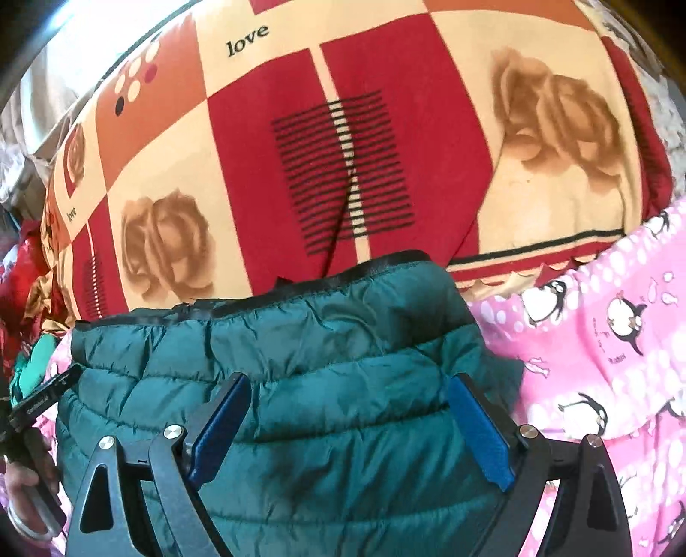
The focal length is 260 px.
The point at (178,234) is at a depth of 26 centimeters.
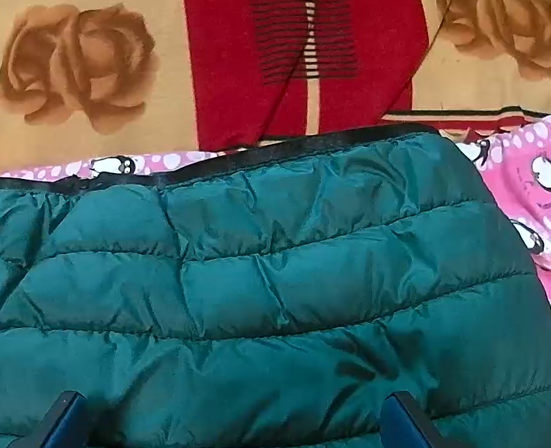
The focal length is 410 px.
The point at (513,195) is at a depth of 36 centimeters.
